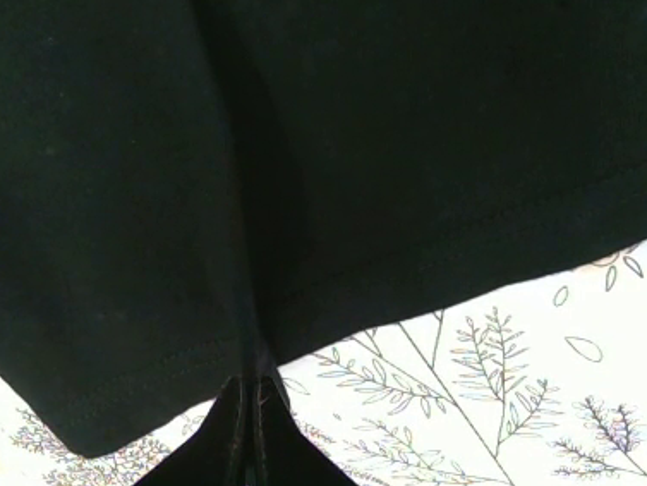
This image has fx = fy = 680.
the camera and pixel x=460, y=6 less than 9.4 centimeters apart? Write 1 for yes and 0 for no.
0

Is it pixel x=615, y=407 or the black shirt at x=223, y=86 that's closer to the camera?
The black shirt at x=223, y=86.

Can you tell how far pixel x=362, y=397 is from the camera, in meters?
Its depth is about 0.190 meters.

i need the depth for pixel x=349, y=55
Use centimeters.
The camera is 13.2 centimeters from pixel x=349, y=55.

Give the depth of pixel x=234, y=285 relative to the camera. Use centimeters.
16.6 centimeters from the camera.

